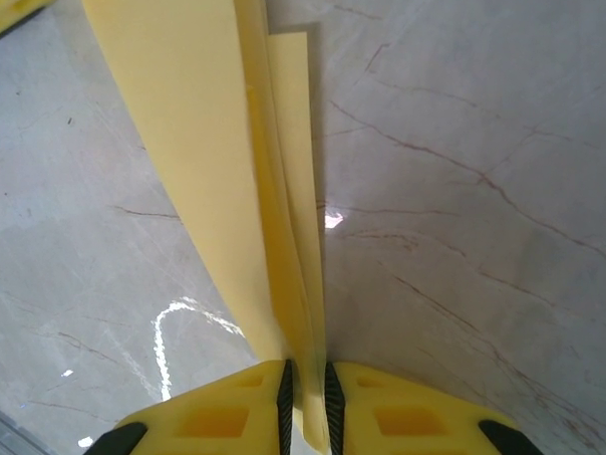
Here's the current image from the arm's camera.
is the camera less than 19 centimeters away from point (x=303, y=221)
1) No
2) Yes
2) Yes

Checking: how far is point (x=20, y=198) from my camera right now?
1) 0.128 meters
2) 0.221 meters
1) 0.128 meters

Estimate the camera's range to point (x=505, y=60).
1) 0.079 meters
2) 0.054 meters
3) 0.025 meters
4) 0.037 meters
2) 0.054 meters

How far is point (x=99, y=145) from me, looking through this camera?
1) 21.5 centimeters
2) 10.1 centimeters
2) 10.1 centimeters

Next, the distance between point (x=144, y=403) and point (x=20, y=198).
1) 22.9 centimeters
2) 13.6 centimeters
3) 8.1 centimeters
3) 8.1 centimeters

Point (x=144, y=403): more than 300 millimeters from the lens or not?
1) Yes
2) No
2) No

